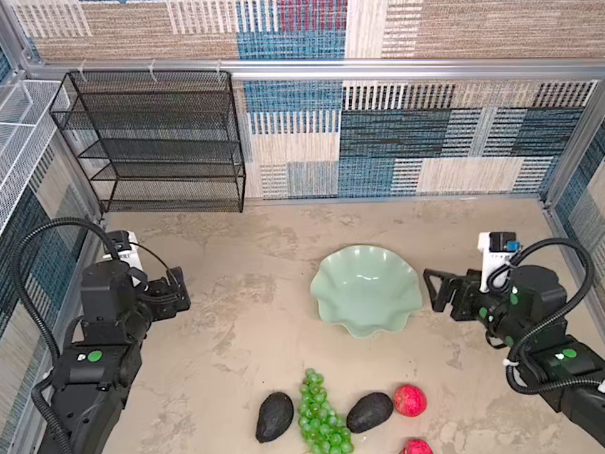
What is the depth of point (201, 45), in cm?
94.3
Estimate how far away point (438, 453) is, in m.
0.834
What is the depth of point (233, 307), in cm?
103.5
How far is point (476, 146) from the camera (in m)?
1.162
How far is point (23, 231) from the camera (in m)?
0.961
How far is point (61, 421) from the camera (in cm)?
48.6
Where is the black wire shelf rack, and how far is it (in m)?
(146, 141), 1.125 m
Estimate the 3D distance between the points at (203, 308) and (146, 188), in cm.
38.9
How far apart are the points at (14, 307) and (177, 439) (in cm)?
41.3
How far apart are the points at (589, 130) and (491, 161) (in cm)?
21.8
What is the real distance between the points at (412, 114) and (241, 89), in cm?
39.0
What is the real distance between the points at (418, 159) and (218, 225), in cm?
52.9
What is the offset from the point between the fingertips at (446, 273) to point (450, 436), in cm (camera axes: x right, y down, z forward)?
1.9, 29.7, 3.9
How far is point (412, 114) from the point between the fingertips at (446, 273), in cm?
44.2
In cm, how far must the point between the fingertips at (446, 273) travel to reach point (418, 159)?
46.0
